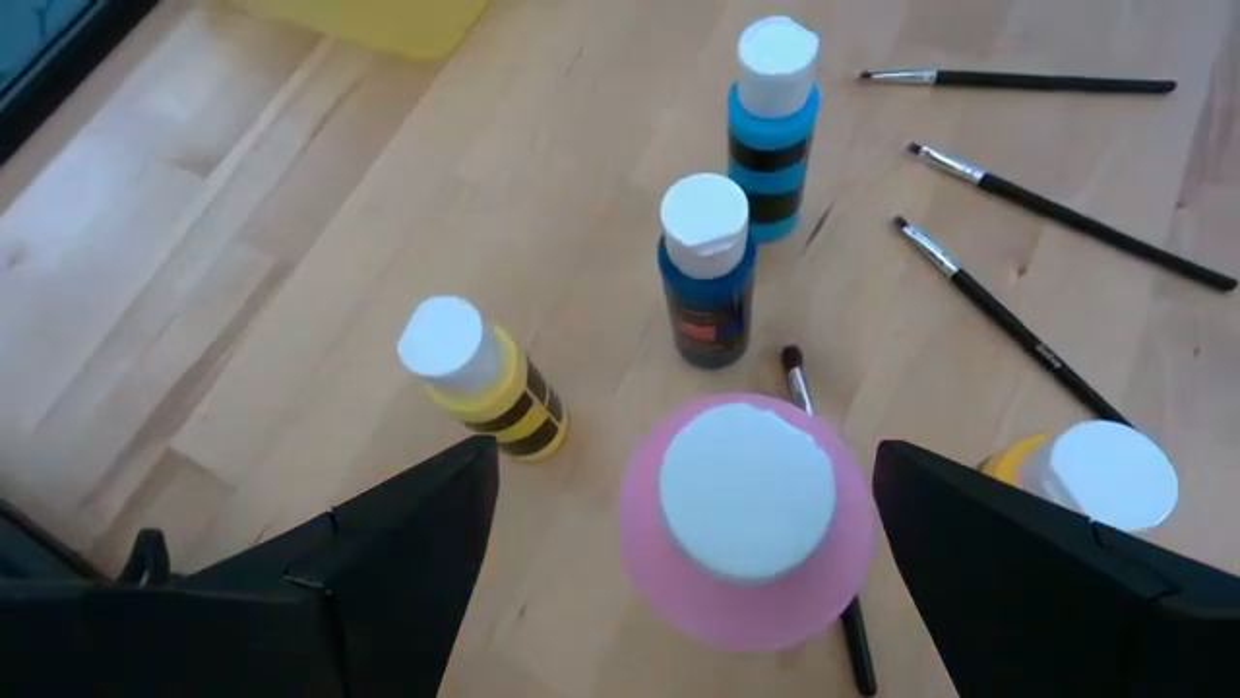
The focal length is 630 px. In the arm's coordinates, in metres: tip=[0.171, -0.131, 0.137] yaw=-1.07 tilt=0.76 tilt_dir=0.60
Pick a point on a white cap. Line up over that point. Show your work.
White cap: at (746, 475)
Going straight down, the gripper lands at: (683, 464)
Gap right in the image ~ 0.009 m
Gap up in the image ~ -0.004 m
Image right, in the arm's axes = (cos(yaw), sin(yaw)) = (cos(-1.07), sin(-1.07)) = (0.480, -0.877)
Image up, in the arm's axes = (-sin(yaw), cos(yaw)) = (0.877, 0.480)
Move = gap right * image right + gap up * image up = 0.009 * (0.480, -0.877) + (-0.004) * (0.877, 0.480) = (0.001, -0.010) m
New position = tip + move = (0.171, -0.131) + (0.001, -0.010) = (0.172, -0.141) m
Length of the move = sqrt(0.001**2 + (-0.010)**2) = 0.010 m
Lined up before the move (within 0.02 m)? 0.010 < 0.02, so yes
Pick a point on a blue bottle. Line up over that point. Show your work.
Blue bottle: at (772, 97)
Going straight down, the gripper lands at: (683, 464)
Gap right in the image ~ 0.035 m
Gap up in the image ~ 0.141 m
Image right, in the arm's axes = (cos(yaw), sin(yaw)) = (cos(-1.07), sin(-1.07)) = (0.480, -0.877)
Image up, in the arm's axes = (-sin(yaw), cos(yaw)) = (0.877, 0.480)
Move = gap right * image right + gap up * image up = 0.035 * (0.480, -0.877) + 0.141 * (0.877, 0.480) = (0.140, 0.037) m
New position = tip + move = (0.171, -0.131) + (0.140, 0.037) = (0.311, -0.094) m
Length of the move = sqrt(0.140**2 + 0.037**2) = 0.145 m
Lined up before the move (within 0.02 m)? 0.145 >= 0.02, so no
